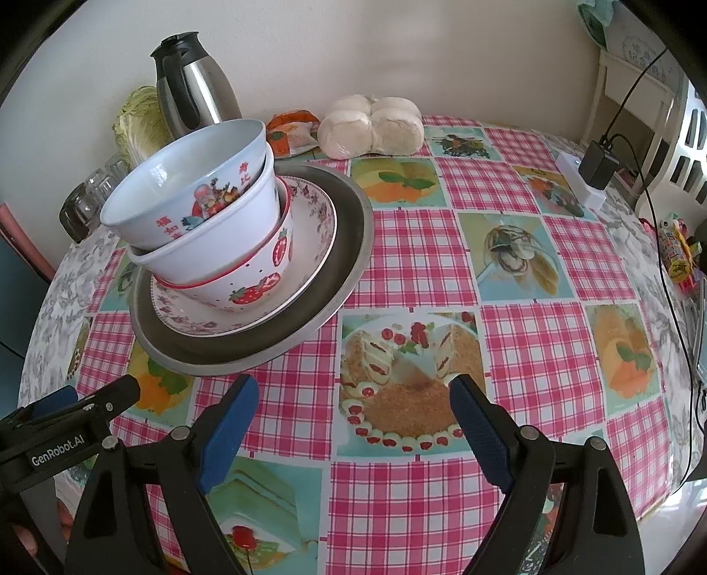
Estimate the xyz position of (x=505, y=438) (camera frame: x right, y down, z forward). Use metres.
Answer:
(0.048, 0.042, 0.067)

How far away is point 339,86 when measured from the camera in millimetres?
409

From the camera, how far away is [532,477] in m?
0.05

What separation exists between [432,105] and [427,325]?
1.599 ft

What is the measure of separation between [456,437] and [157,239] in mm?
224

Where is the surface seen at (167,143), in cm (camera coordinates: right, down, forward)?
(-33.8, -29.4, 34.6)

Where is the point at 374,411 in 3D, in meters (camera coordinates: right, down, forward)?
(0.017, 0.079, 0.188)

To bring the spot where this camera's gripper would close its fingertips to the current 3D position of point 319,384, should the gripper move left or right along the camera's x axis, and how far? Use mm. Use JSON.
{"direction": "left", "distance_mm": 26}

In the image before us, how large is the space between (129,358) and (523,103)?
81.6cm

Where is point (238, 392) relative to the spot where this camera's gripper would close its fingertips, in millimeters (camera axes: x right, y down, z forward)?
(-45, -2, -35)

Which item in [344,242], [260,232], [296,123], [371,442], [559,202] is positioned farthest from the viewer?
[296,123]

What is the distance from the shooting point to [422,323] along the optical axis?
0.22 metres

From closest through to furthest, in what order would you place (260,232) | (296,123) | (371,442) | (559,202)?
1. (260,232)
2. (371,442)
3. (559,202)
4. (296,123)

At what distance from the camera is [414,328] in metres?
0.22

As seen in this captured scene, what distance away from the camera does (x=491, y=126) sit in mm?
387

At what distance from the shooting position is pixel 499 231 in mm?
260

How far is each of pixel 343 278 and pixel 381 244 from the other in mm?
102

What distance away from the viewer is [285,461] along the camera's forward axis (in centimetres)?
17.3

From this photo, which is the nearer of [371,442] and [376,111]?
[371,442]

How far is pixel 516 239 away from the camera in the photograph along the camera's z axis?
252 millimetres

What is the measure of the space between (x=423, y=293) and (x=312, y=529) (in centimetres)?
21.3

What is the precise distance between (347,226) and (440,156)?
247 millimetres

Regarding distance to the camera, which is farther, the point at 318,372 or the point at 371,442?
the point at 318,372

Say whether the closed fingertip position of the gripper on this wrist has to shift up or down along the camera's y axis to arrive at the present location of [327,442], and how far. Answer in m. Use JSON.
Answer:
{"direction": "down", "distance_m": 0.064}

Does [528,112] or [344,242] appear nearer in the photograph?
[344,242]

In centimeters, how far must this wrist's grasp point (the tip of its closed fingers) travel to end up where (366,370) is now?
7.7

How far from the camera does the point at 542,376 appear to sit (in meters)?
0.18
